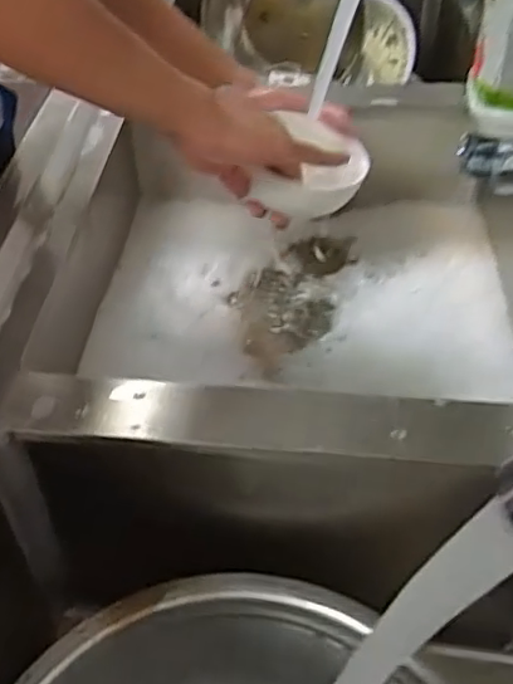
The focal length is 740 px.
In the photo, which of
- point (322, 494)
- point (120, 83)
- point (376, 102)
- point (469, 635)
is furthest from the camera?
point (376, 102)

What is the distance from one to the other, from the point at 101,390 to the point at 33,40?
235 mm

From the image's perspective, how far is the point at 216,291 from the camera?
31.10 inches

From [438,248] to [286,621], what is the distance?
1.409 ft

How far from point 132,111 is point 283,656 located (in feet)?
1.276

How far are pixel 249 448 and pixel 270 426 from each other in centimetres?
2.1

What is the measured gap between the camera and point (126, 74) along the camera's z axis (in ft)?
1.437

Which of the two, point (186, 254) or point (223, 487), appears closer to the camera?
point (223, 487)

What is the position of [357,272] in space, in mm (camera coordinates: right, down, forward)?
(109, -77, 809)

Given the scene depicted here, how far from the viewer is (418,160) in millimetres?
822

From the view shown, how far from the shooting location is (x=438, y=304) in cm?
74.6

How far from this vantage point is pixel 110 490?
0.549 meters

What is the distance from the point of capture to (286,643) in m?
0.550

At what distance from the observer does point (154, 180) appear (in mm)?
849

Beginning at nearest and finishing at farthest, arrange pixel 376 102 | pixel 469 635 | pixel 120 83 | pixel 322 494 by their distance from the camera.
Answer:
pixel 120 83
pixel 322 494
pixel 469 635
pixel 376 102

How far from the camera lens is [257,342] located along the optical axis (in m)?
0.741

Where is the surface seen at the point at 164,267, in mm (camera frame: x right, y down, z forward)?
(-104, -84, 814)

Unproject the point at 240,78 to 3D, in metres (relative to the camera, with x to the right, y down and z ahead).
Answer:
(-0.014, -0.247, 0.669)

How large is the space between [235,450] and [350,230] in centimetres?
43.1

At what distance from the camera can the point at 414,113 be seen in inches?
30.63

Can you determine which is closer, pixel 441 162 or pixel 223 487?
pixel 223 487

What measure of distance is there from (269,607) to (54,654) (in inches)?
5.99

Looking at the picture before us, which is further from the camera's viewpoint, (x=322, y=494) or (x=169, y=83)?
(x=322, y=494)
